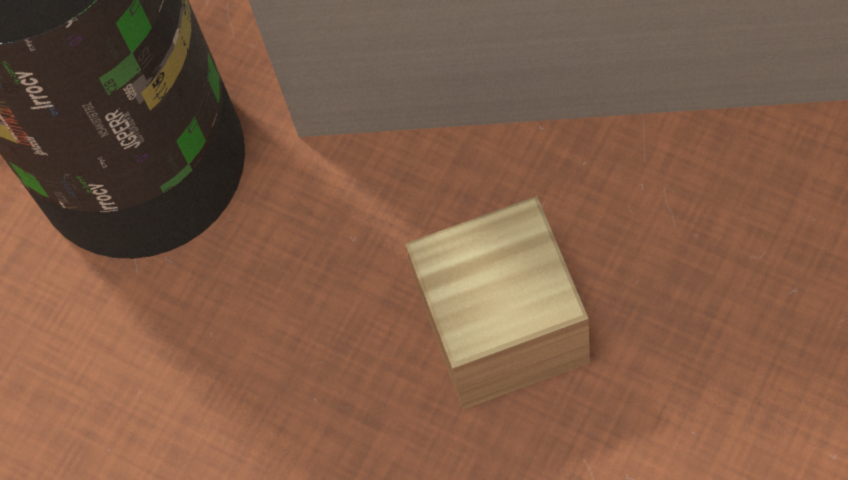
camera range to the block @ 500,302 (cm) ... 54
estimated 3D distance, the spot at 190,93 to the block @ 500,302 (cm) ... 12
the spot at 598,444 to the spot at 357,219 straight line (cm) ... 11
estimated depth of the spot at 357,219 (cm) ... 60
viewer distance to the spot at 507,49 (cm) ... 56
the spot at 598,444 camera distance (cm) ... 56
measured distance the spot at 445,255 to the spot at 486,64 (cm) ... 7
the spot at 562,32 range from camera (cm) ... 55
